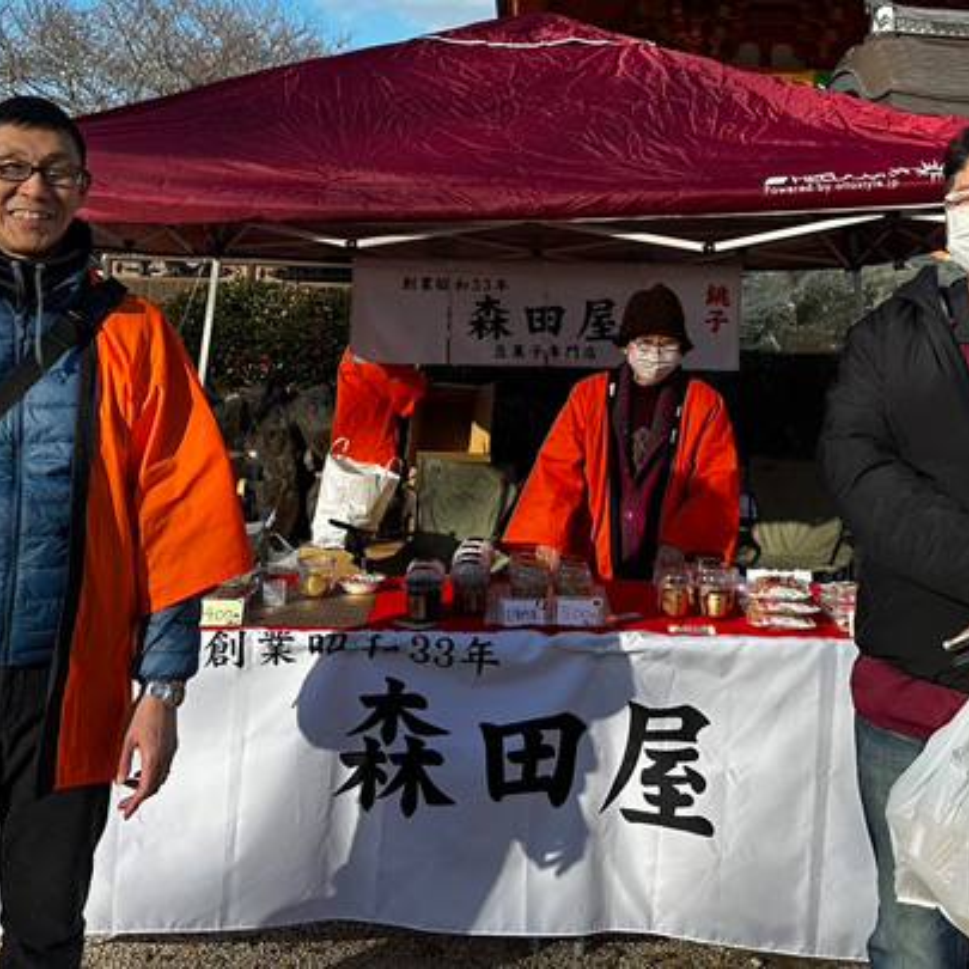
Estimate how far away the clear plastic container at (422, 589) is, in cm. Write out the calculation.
Opposite edges: (427, 560), (420, 626)
Actual size ≈ 17.2 cm
Apparent size = sqrt((427 - 420)^2 + (626 - 560)^2) = 66 px
Focal length ≈ 1150 px
Distance = focal length * actual size / apparent size = 1150 * 17.2 / 66 = 299.7 cm
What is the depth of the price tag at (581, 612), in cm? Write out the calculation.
Opposite edges: (555, 612), (606, 612)
Actual size ≈ 13.4 cm
Apparent size = 606 - 555 = 51 px
Distance = focal length * actual size / apparent size = 1150 * 13.4 / 51 = 302.2 cm
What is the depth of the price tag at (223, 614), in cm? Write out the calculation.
Opposite edges: (201, 612), (246, 612)
Actual size ≈ 11.1 cm
Apparent size = 246 - 201 = 45 px
Distance = focal length * actual size / apparent size = 1150 * 11.1 / 45 = 283.7 cm
